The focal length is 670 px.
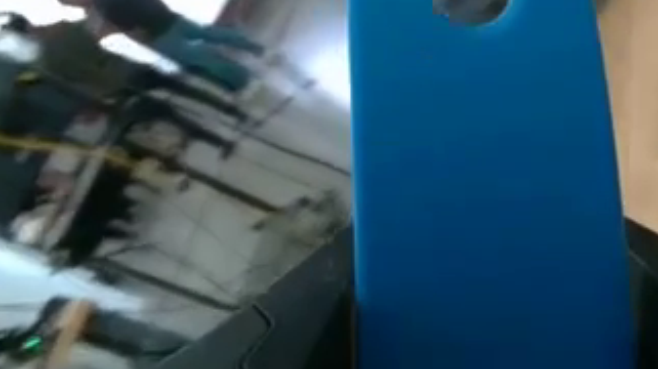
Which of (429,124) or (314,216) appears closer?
(429,124)

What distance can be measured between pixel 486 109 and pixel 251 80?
12.470 ft

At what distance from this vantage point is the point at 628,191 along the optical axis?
0.373 meters

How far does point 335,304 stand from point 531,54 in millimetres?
40

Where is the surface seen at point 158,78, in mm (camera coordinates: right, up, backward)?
(-866, 557, -3604)

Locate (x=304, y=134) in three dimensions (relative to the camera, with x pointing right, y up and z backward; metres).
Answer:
(-0.121, 0.280, -3.710)

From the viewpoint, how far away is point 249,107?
376.5cm

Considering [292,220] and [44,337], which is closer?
[44,337]

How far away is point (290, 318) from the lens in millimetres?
71

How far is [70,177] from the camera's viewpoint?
2805 mm

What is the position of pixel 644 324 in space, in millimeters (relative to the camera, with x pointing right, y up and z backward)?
(40, -18, -80)

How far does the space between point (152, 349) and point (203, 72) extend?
5.444ft

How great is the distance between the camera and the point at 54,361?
2349 millimetres

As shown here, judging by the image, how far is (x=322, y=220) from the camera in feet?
10.213

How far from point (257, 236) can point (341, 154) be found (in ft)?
1.990

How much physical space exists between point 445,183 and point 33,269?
3466mm

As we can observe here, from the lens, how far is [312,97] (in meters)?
3.822

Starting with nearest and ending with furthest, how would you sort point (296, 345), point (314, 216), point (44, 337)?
point (296, 345) < point (44, 337) < point (314, 216)

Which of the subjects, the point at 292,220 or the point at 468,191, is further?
the point at 292,220

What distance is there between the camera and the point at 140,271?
3254 mm

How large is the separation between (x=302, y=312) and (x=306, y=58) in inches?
172.12

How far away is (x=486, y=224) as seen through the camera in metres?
0.080

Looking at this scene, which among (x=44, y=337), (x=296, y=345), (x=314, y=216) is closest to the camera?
(x=296, y=345)
